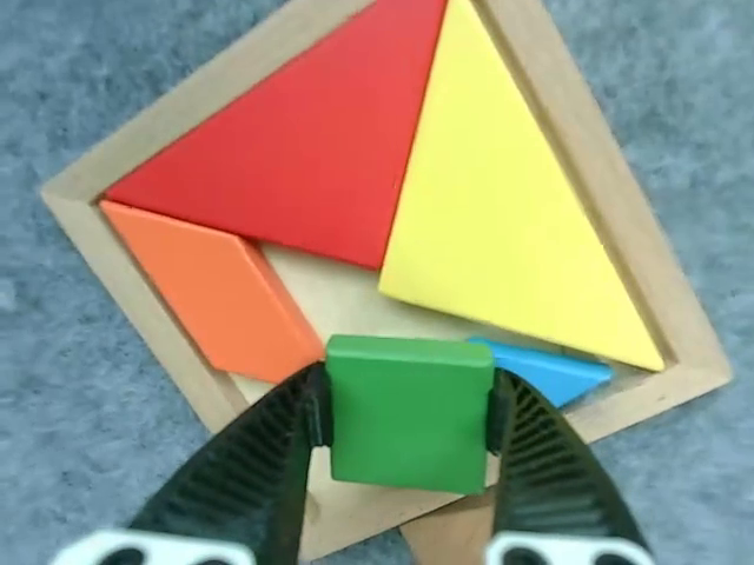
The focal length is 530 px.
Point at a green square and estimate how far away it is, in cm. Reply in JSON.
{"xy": [409, 397], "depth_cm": 11.7}
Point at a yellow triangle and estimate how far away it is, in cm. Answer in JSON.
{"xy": [496, 244], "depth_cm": 12.0}
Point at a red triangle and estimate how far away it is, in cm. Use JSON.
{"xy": [297, 165], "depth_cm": 12.0}
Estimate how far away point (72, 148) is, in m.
0.135
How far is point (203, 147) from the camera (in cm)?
12.2
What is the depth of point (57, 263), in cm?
14.3
